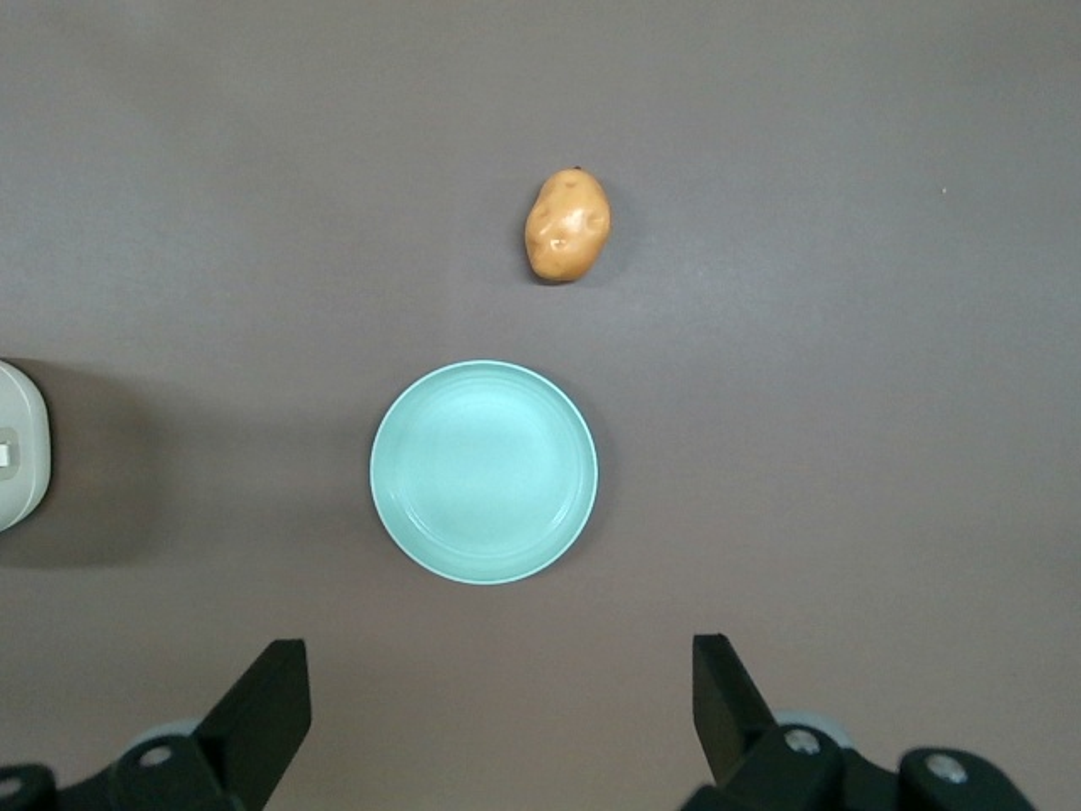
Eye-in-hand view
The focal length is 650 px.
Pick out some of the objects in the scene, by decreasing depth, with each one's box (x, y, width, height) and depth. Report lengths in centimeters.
turquoise plate: [370, 360, 228, 225], 58.3 cm
white plastic device: [0, 362, 51, 169], 54.6 cm
brown potato: [525, 167, 86, 115], 52.0 cm

